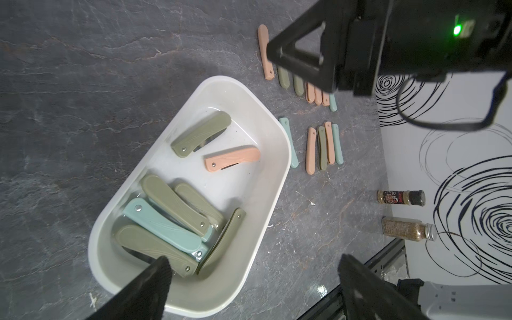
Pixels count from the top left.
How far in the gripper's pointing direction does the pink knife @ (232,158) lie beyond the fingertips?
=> 194 millimeters
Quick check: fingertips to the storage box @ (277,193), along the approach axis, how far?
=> 146 millimeters
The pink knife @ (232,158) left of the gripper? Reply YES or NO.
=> YES
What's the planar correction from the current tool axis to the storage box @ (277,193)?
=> right by 34 millimeters, then down by 65 millimeters
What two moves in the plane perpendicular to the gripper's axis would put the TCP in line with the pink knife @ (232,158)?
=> left by 34 millimeters, then down by 35 millimeters
